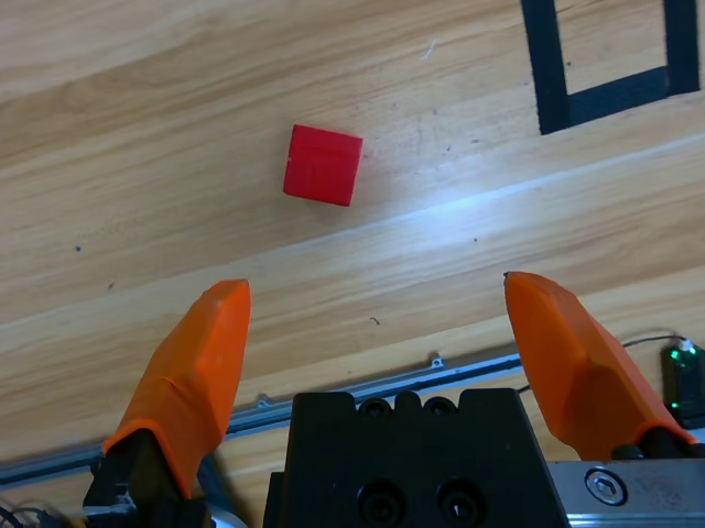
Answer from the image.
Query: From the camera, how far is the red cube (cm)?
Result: ~24.6 centimeters
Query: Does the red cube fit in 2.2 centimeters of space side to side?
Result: no
